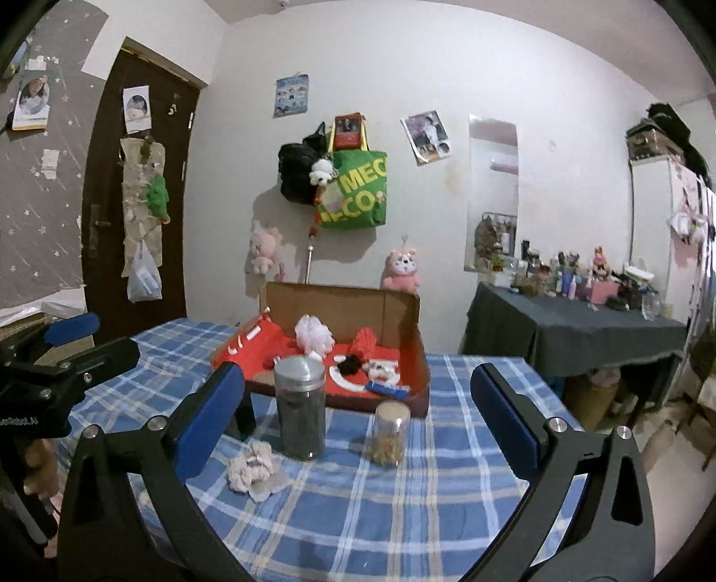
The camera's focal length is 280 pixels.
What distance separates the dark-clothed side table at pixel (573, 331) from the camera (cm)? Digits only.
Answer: 71.6
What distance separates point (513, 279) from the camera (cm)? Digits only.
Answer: 126.4
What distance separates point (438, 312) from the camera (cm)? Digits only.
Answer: 147.4
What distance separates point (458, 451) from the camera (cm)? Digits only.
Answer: 30.6
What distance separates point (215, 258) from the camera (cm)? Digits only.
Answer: 159.3
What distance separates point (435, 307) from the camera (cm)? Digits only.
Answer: 147.0
